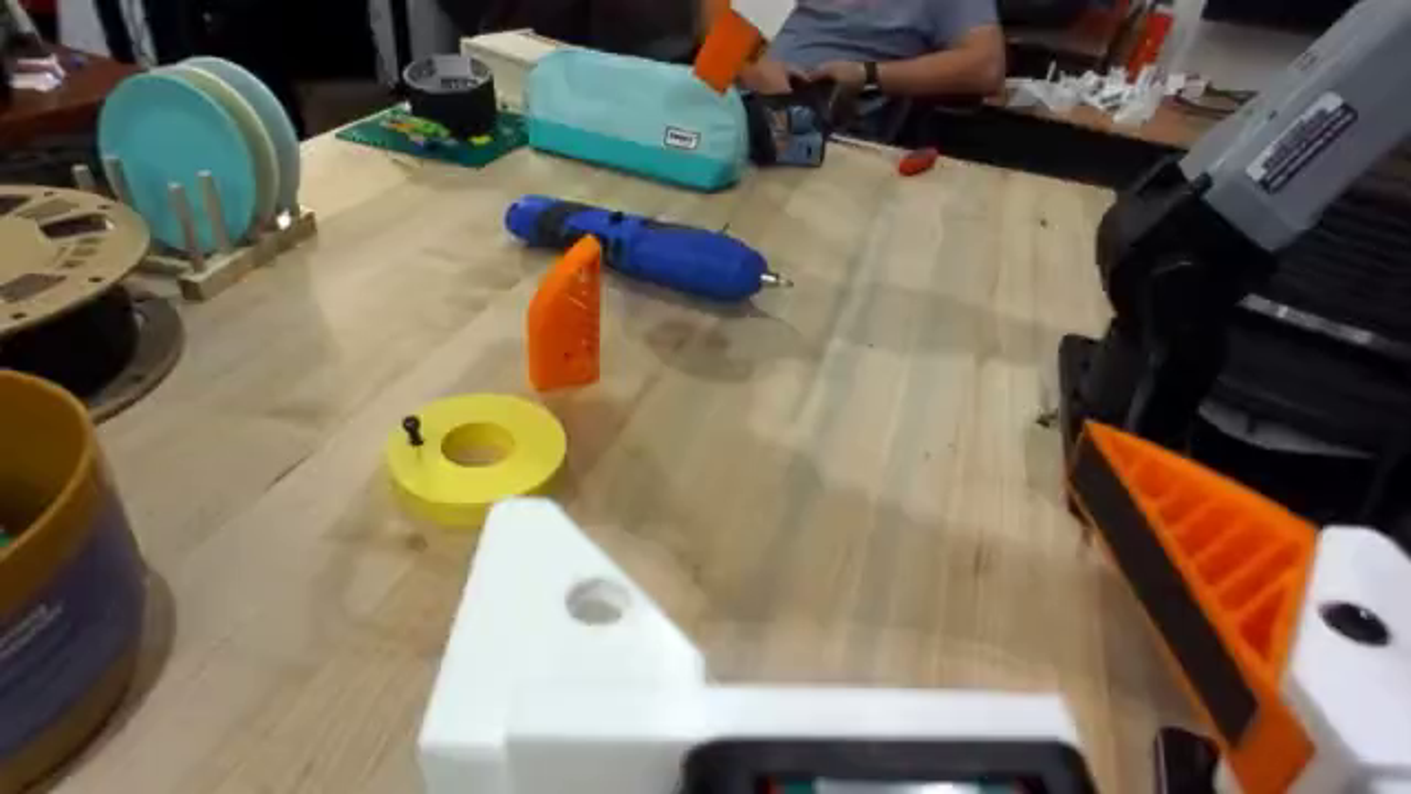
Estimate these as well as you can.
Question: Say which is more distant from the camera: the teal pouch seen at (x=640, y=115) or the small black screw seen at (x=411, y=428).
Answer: the teal pouch

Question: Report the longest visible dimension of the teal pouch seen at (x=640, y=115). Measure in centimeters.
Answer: roughly 22.9 centimeters

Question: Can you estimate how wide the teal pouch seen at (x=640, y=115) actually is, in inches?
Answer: roughly 4.0 inches

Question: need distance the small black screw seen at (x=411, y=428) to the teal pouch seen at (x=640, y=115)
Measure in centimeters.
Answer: roughly 46.9 centimeters

